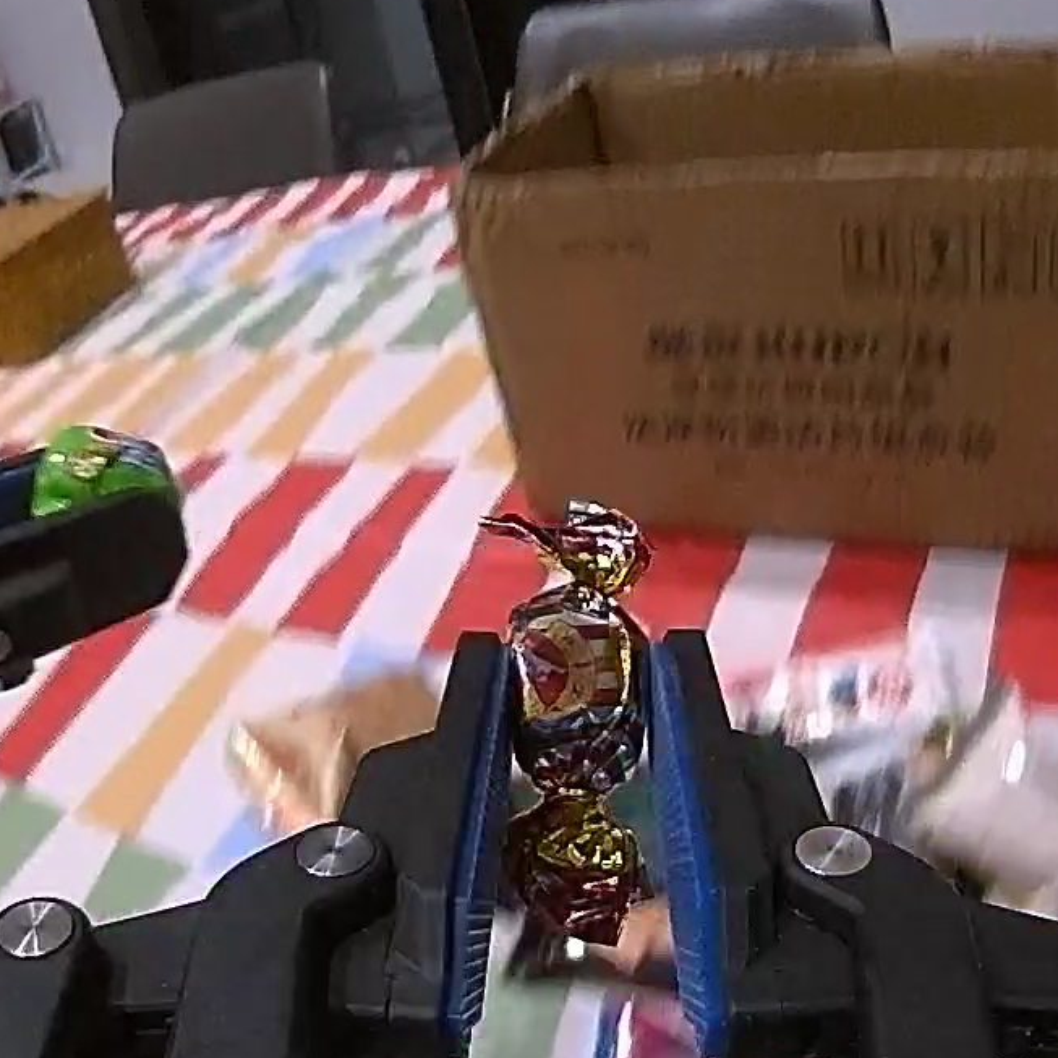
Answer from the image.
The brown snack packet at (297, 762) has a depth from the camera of 28.1 centimetres.
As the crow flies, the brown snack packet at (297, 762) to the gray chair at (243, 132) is 88.9 centimetres.
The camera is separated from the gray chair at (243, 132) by 102.5 centimetres.
